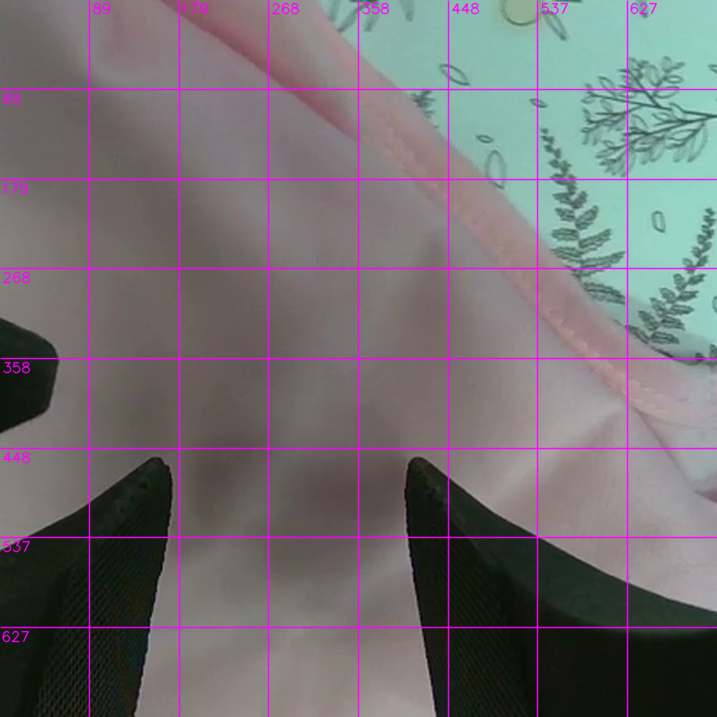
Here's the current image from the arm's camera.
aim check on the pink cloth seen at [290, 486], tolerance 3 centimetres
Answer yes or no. Yes
